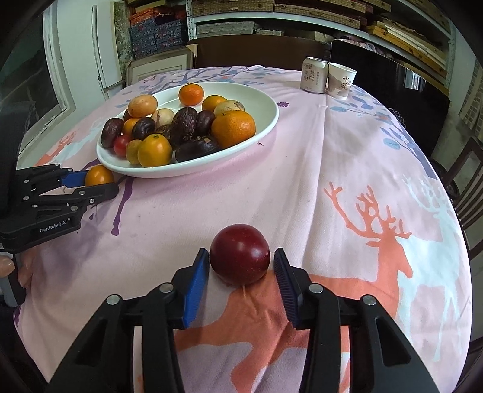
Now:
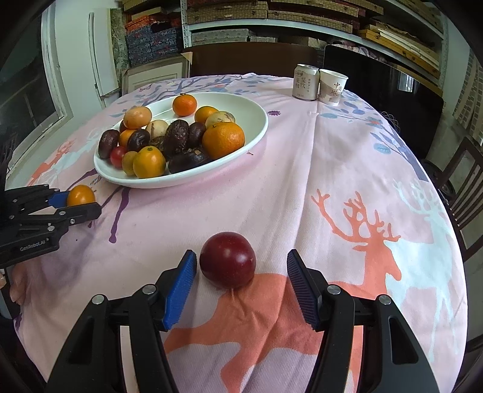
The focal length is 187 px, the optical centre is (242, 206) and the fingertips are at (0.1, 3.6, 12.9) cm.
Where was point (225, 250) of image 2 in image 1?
[238, 243]
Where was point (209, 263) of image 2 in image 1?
[220, 258]
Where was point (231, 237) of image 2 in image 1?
[245, 229]
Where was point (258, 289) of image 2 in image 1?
[271, 285]
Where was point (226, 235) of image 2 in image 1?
[240, 228]
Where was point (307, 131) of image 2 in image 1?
[317, 123]
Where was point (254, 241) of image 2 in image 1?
[267, 235]
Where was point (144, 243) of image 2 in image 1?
[149, 235]
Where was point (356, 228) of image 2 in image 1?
[369, 223]
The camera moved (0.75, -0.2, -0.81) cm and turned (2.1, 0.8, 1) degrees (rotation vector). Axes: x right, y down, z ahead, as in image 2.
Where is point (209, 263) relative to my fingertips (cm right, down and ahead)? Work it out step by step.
Same point in image 1: (220, 258)
Lens distortion: too large to triangulate
Estimated depth ≈ 11.0 cm
Right of the camera ≈ -2.1 cm
Down from the camera ≈ 3.6 cm
From the fingertips = (right, down, depth) − fingertips = (-2.1, 3.6, 11.0) − (0.1, 3.6, 12.9) = (-2.2, 0.0, -1.9) cm
Is that point where the fingertips would close? maybe
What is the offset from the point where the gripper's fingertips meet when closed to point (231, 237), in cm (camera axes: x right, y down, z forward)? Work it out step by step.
Same point in image 1: (245, 229)
Lens distortion: small
With the camera's turn undone = (245, 229) rotated by (-2.1, -0.8, -1) degrees = (243, 236)
Shift in x = 243 − 231 = 12 px
Pixels from centre = 243 − 242 = 1 px
Depth = (focal length × move right − pixels from centre × move ahead) ÷ shift = (187 × 0.75 − 1 × (-0.81)) ÷ 12 = (140.25 − (-0.81)) ÷ 12 = 141.06 ÷ 12 = 11.8 cm
Right of the camera = (x − centre x) × depth ÷ focal length = (231 − 242) × 11.8 ÷ 187 = -0.7 cm
Down from the camera = (y − centre y) × depth ÷ focal length = (237 − 206) × 11.8 ÷ 187 = 2.0 cm
From the fingertips = (right, down, depth) − fingertips = (-0.7, 2.0, 11.8) − (0.1, 3.6, 12.9) = (-0.8, -1.6, -1.1) cm
Is that point where the fingertips would close? no
